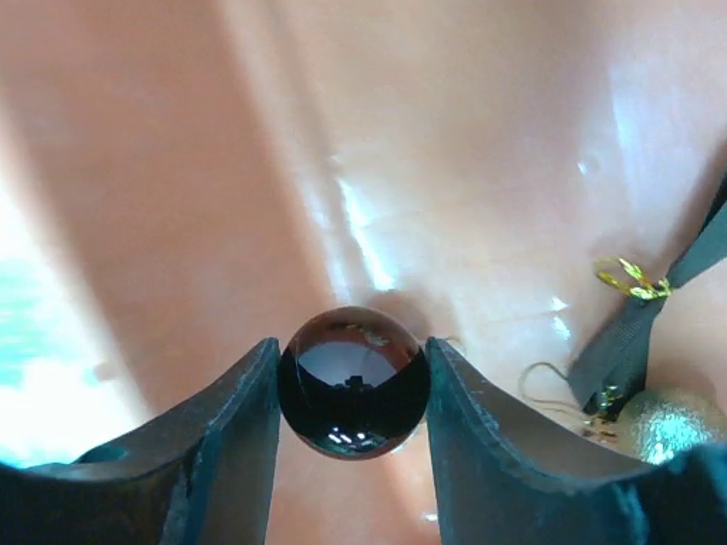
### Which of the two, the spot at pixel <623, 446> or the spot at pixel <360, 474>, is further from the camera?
The spot at pixel <360, 474>

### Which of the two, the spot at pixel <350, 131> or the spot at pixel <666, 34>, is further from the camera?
The spot at pixel <350, 131>

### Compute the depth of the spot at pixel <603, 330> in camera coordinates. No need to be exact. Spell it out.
Twenty-one centimetres

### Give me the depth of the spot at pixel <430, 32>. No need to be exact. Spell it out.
Nineteen centimetres

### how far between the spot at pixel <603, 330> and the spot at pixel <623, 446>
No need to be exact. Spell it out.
Four centimetres

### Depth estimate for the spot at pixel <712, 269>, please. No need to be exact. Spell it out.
Twenty centimetres

